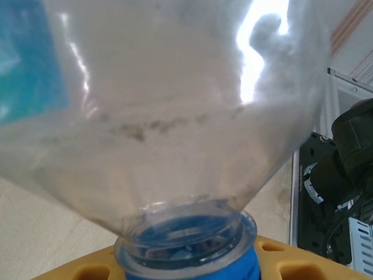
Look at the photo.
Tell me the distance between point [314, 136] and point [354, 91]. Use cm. about 20.4 cm
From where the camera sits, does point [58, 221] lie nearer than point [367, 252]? yes
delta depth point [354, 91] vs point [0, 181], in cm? about 28.4 cm
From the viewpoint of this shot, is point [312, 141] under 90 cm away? yes
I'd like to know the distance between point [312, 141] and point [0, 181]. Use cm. about 42.1 cm
